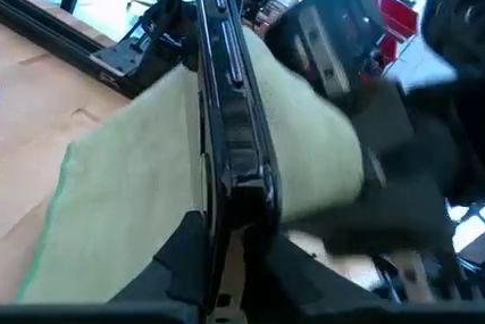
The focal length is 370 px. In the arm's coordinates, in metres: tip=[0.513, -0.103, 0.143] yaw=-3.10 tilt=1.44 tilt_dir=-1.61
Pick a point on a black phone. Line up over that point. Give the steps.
Black phone: pixel (225, 109)
Where the gripper would land: below the image
Error right in the image ≈ -0.023 m
Error up in the image ≈ -0.010 m, ignoring height (the point only appears above the landing spot because of the viewpoint)
Image right, in the arm's axes = (cos(yaw), sin(yaw)) = (cos(-3.10), sin(-3.10)) = (-0.999, -0.042)
Image up, in the arm's axes = (-sin(yaw), cos(yaw)) = (0.042, -0.999)
Move = error right * image right + error up * image up = -0.023 * (-0.999, -0.042) + (-0.010) * (0.042, -0.999) = (0.023, 0.011) m
Goal = tip + move = (0.513, -0.103) + (0.023, 0.011) = (0.536, -0.092) m
Length of the move = sqrt(0.023^2 + 0.011^2) = 0.025 m
Lined up before the move (within 0.02 m)? 0.025 >= 0.02, so no
